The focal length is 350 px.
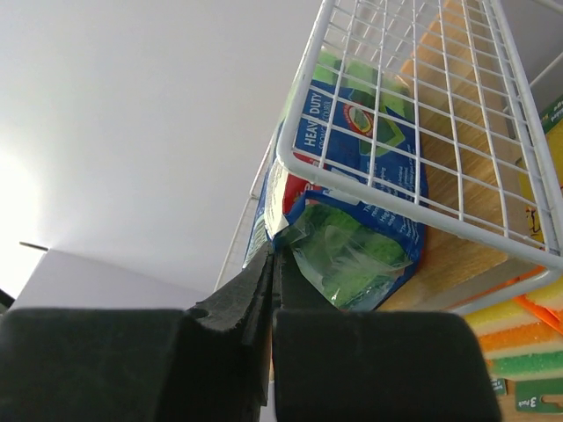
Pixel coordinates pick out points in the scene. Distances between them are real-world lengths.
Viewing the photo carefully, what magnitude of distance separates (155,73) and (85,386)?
40.8 centimetres

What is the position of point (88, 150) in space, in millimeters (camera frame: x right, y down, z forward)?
(-290, -85, 498)

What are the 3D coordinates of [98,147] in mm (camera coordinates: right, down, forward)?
(-269, -88, 488)

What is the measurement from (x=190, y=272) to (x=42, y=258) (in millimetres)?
347

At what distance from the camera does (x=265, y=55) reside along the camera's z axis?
342mm

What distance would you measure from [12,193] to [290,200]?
729mm

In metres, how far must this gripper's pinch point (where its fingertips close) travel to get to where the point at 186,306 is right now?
0.71

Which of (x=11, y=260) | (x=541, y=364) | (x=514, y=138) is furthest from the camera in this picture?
(x=11, y=260)

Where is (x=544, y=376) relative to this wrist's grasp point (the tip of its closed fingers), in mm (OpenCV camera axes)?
(173, 91, 75)

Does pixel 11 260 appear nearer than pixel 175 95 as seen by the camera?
No

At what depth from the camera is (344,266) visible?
13.2 centimetres

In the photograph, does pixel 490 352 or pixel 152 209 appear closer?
pixel 490 352

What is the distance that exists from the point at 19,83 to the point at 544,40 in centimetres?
55.6

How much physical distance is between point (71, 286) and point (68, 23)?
600mm

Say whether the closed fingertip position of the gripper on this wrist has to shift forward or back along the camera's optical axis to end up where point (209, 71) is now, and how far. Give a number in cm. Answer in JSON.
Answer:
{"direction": "forward", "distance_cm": 21.7}

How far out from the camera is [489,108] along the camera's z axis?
0.415ft

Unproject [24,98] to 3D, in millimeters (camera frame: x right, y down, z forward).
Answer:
(-342, -143, 442)

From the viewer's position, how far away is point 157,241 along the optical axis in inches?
26.28

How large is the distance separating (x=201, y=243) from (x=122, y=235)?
171 millimetres

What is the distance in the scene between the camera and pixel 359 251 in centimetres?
12.9

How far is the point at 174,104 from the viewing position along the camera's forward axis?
15.97 inches

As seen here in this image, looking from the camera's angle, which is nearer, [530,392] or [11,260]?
[530,392]

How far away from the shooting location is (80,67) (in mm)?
392

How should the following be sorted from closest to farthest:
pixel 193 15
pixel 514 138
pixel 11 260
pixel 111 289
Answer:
pixel 514 138 → pixel 193 15 → pixel 111 289 → pixel 11 260

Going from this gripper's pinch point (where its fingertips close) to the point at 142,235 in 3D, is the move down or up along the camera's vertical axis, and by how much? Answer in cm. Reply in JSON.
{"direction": "down", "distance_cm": 3.2}

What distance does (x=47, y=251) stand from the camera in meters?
0.79

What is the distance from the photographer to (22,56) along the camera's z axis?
0.39 meters
